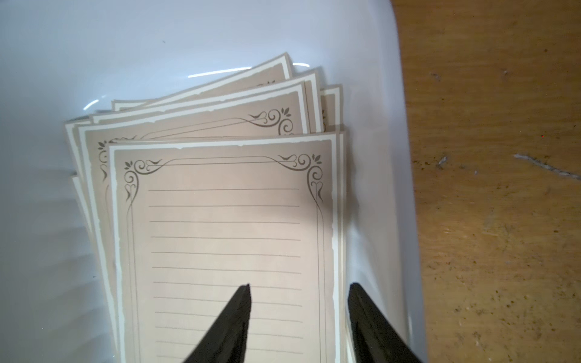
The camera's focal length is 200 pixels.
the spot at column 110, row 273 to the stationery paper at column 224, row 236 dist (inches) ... 3.9
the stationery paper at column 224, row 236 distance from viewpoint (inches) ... 6.2
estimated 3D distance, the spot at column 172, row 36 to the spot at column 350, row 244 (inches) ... 6.9
